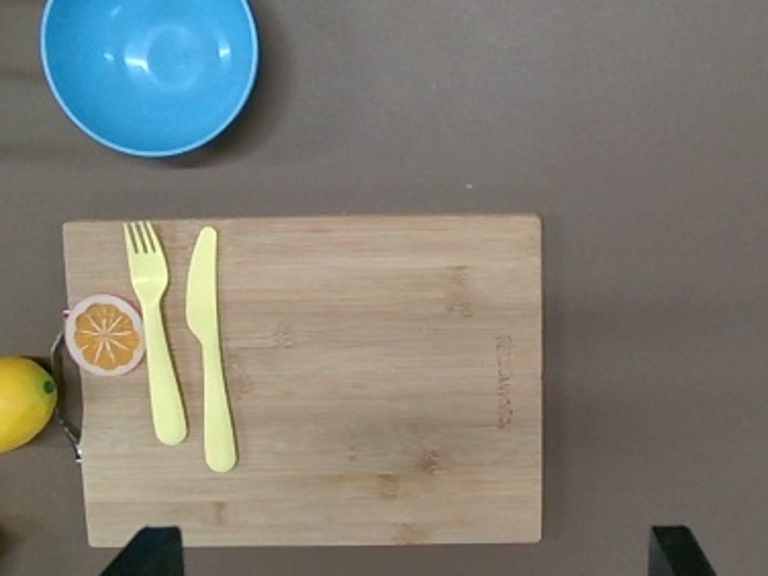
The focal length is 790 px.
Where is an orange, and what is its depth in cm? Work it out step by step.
Position in the image: (105, 327)
Opposite edges: (105, 295), (105, 374)
Apparent size = 374 - 295 = 79 px
Actual size ~ 5.6 cm
Depth = focal length * actual size / apparent size = 790 * 5.6 / 79 = 56.0 cm
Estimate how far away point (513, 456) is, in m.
0.562
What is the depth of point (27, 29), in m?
0.541
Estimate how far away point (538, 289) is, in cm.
54.8
